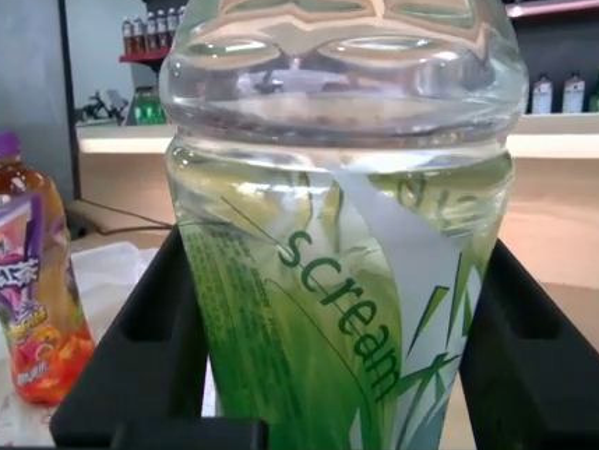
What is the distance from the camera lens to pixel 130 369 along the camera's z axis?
7.7 cm

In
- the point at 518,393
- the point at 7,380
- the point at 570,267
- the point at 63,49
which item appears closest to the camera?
the point at 518,393

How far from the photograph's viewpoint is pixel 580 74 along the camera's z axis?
158.9 centimetres

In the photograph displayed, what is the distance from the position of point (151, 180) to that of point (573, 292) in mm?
589

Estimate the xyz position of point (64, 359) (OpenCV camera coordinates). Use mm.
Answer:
(-191, 109, 369)

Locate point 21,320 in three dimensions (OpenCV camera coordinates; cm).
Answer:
(-21.4, 7.4, 34.9)

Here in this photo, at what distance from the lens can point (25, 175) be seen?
0.34 m

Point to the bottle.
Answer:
[335, 249]

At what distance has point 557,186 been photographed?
0.47 meters

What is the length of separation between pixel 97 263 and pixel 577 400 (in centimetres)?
42.4

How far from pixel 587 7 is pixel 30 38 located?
5.255 ft

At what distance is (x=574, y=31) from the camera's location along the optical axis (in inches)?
63.91

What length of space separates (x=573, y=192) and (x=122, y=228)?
2.165 feet

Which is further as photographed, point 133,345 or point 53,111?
point 53,111

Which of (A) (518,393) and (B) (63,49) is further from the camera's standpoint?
(B) (63,49)

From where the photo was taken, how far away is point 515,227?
504mm

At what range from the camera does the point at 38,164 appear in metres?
0.61

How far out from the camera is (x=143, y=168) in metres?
0.72
